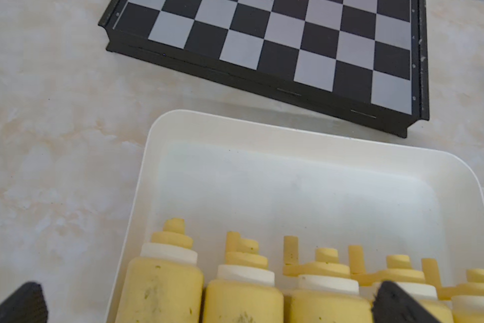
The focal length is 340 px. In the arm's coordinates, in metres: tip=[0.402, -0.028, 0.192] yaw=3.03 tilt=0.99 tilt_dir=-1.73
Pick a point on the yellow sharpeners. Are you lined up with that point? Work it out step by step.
Yellow sharpeners: at (156, 317)
Where the gripper would land if lowered vertically: (200, 311)
Gap right in the picture ~ -0.023 m
Gap up in the picture ~ -0.004 m
Picture right, in the arm's axes = (cos(yaw), sin(yaw)) = (cos(3.03), sin(3.03)) = (-0.994, 0.111)
Picture up, in the arm's axes = (-sin(yaw), cos(yaw)) = (-0.111, -0.994)
Move = gap right * picture right + gap up * picture up = -0.023 * (-0.994, 0.111) + (-0.004) * (-0.111, -0.994) = (0.023, 0.001) m
Goal = tip + move = (0.402, -0.028) + (0.023, 0.001) = (0.425, -0.027) m
Length of the move = sqrt(0.023**2 + 0.001**2) = 0.023 m
Lined up (within 0.02 m)? 0.023 >= 0.02, so no
